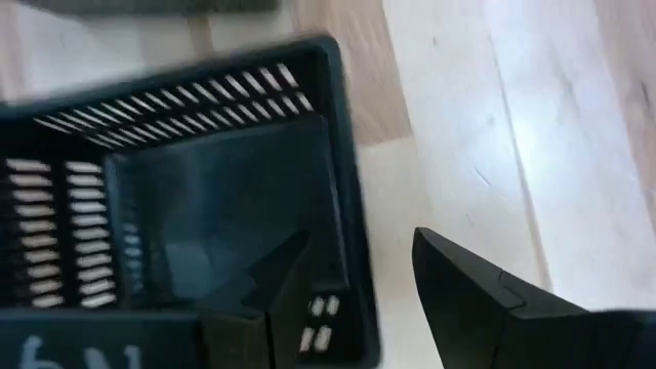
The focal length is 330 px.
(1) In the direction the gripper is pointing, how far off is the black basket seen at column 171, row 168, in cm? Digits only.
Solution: 8.3
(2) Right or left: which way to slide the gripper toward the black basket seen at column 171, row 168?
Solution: left
